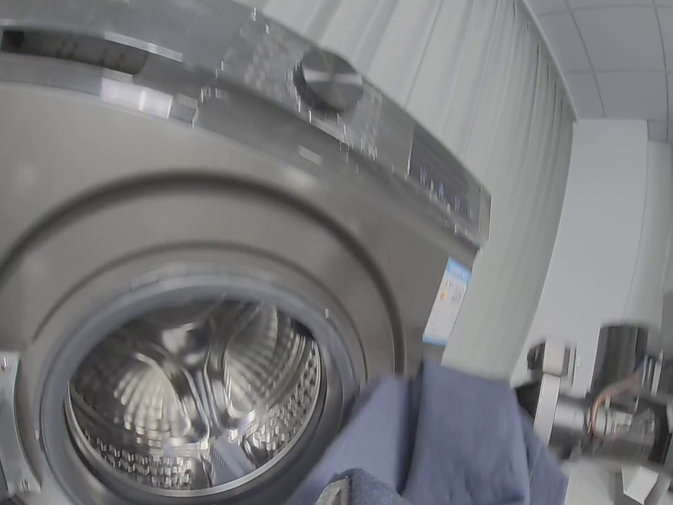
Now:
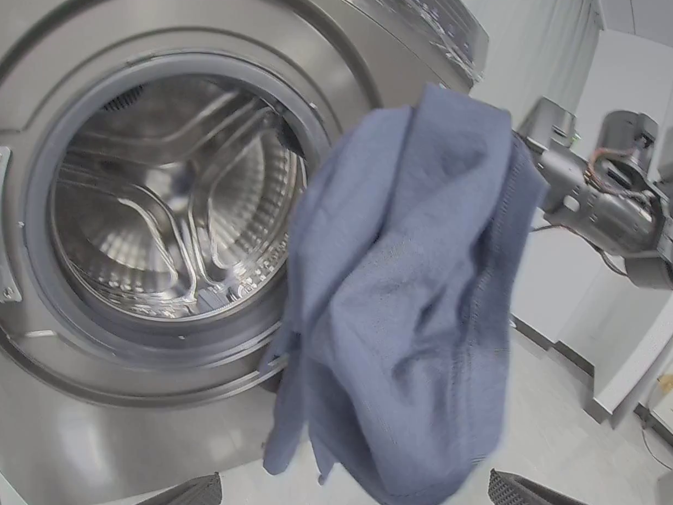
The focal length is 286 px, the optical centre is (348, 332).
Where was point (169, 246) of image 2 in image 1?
[183, 398]
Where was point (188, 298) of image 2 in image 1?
[202, 444]
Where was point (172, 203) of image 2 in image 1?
[187, 358]
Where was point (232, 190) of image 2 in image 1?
[247, 337]
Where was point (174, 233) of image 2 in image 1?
[189, 385]
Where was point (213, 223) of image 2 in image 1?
[228, 372]
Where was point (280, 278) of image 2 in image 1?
[295, 453]
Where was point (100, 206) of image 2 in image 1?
[116, 356]
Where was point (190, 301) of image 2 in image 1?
[204, 447]
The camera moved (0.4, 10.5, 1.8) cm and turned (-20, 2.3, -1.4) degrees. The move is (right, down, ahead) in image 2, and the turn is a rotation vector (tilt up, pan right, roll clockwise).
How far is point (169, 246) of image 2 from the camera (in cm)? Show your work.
In image 1: (183, 398)
Lens distortion: too large to triangulate
Estimated depth ≈ 47.1 cm
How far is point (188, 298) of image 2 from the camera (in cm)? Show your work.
In image 1: (202, 444)
Lens distortion: too large to triangulate
Estimated depth ≈ 54.2 cm
